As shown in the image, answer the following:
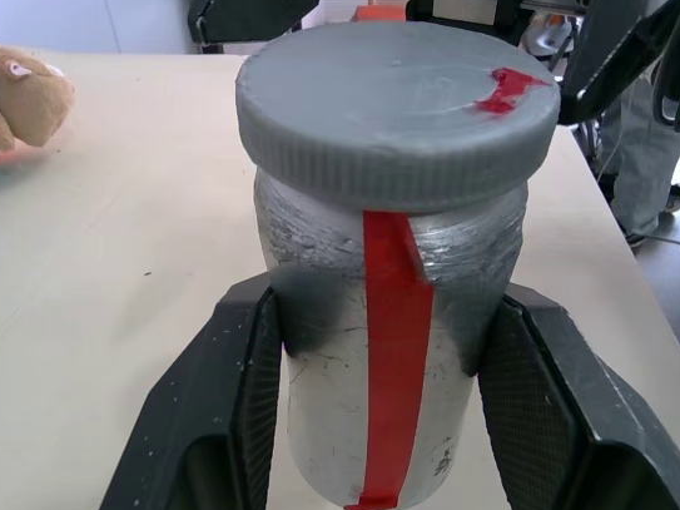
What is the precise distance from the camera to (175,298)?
0.280 metres

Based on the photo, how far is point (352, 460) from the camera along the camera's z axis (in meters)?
0.094

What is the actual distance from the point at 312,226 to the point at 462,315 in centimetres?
2.6

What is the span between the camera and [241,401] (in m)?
0.062

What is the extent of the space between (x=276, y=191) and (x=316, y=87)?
0.052ft

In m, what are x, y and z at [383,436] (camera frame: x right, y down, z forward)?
(0.008, 0.033, 0.089)

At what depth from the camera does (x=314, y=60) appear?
7.9 centimetres

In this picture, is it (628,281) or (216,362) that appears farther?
(628,281)

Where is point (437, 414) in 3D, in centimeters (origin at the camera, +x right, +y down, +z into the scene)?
(1.8, 2.9, 8.8)

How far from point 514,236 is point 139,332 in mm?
234

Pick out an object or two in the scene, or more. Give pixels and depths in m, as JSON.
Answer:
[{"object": "lid", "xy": [398, 113], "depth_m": 0.063}, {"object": "jar", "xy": [380, 369], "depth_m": 0.078}]

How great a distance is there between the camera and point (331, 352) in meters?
0.079

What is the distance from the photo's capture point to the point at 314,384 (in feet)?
0.287

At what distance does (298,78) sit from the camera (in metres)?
0.072

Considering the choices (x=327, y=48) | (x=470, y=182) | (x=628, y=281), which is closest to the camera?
(x=470, y=182)

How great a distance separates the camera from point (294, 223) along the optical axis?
0.228 ft

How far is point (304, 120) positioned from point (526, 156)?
0.029 m
